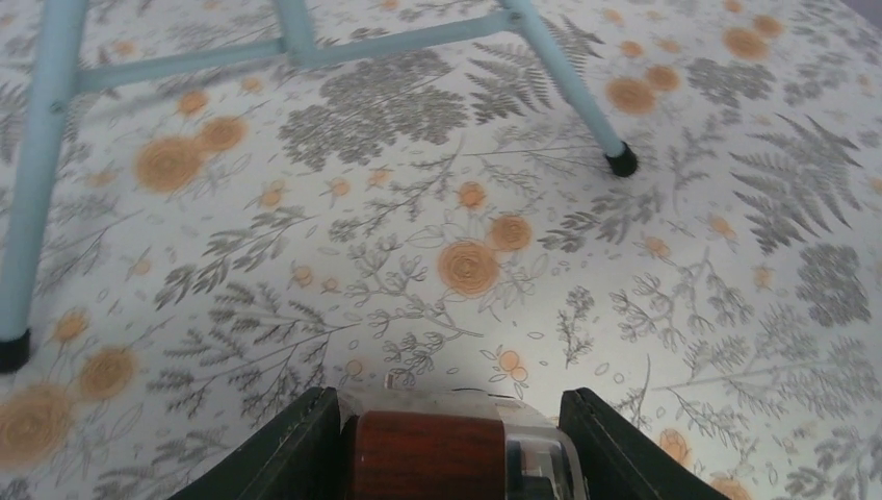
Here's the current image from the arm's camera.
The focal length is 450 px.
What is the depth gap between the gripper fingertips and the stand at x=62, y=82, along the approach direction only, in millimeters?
about 123 mm

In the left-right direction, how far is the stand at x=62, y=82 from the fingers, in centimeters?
16.1 cm to the left

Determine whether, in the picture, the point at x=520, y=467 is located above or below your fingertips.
below

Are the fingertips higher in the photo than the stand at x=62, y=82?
no

